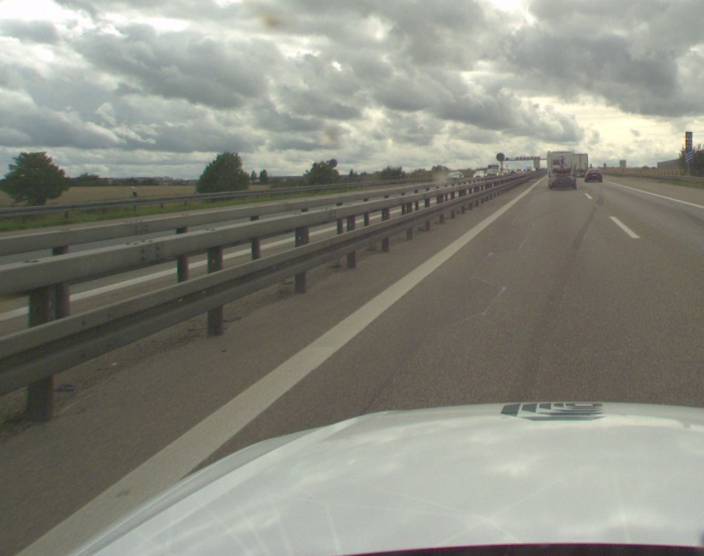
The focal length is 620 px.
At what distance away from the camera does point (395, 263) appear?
1047 cm

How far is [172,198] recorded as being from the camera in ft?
116

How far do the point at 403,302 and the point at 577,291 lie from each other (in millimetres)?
2084

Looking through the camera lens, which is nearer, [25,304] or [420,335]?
[25,304]

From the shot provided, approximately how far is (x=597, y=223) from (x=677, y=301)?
1004 centimetres

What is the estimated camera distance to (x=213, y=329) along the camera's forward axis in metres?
6.94

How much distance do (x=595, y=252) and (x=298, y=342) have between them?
6291 mm

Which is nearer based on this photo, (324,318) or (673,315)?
(673,315)

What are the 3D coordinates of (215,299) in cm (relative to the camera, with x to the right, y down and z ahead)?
(-109, 15, 607)

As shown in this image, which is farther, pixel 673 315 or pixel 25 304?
pixel 673 315

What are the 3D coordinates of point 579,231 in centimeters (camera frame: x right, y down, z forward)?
(529, -96, 1395)

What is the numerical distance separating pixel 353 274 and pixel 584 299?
393 centimetres

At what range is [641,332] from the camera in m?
5.21

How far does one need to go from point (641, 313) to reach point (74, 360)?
466cm

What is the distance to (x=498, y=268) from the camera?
9.27 m

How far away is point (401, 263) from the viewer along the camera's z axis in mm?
10579

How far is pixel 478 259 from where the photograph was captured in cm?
1042

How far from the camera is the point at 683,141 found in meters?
50.0

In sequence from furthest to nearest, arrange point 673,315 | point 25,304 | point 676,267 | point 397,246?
1. point 397,246
2. point 676,267
3. point 673,315
4. point 25,304

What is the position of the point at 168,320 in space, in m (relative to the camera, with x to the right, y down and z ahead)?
(-1.28, 0.28, 5.40)

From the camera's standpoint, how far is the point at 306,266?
7859 millimetres

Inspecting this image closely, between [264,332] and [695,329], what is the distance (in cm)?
408

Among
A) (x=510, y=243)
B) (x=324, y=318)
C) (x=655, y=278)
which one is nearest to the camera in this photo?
(x=324, y=318)
